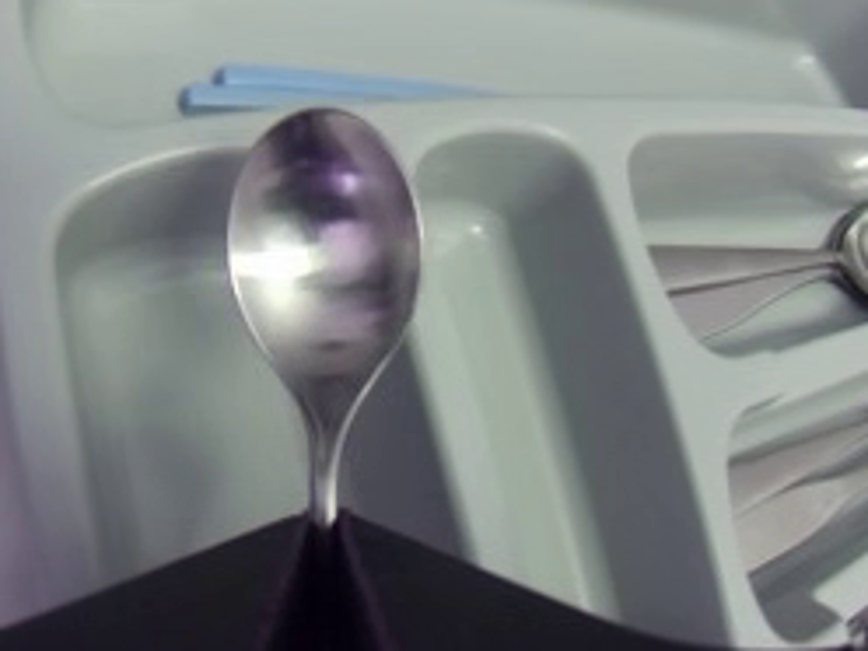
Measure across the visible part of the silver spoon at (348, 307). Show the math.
Real span ~ 2.2 cm
Edge pixels: (257, 338), (417, 285)
Span in the image = sqrt((417 - 257)**2 + (338 - 285)**2) = 169 px
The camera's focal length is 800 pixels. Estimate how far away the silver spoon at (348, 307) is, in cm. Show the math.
Distance from the camera = focal length * real span / span in the image = 800 * 2.2 / 169 = 10.4 cm
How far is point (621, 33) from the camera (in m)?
0.26
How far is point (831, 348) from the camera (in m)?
0.20
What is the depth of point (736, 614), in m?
0.14
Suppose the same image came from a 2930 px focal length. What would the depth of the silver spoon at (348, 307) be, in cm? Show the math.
Distance from the camera = focal length * real span / span in the image = 2930 * 2.2 / 169 = 38.1 cm
